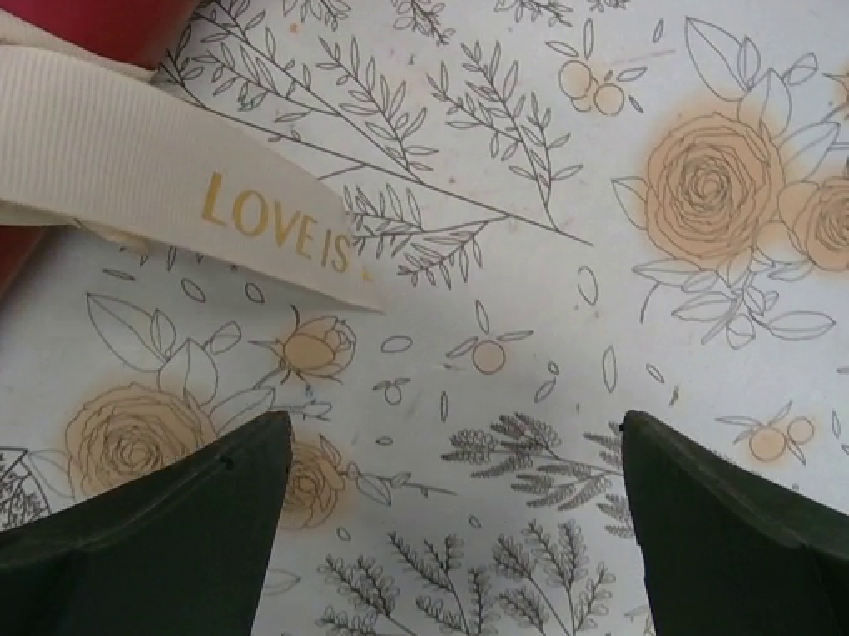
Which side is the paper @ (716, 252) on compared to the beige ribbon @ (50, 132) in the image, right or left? Right.
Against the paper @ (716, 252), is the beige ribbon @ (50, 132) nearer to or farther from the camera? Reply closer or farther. Closer.
